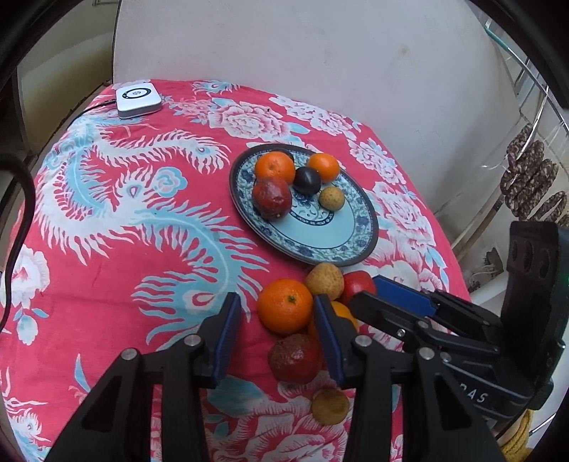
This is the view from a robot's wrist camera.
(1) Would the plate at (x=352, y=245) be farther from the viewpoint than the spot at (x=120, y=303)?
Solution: yes
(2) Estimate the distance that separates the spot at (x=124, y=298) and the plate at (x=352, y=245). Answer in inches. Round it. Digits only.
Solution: 7
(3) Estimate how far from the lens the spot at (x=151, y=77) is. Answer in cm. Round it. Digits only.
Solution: 24
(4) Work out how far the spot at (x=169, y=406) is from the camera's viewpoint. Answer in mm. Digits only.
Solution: 43
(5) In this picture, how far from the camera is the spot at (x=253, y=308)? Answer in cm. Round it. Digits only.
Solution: 13
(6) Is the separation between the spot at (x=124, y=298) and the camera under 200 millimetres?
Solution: yes
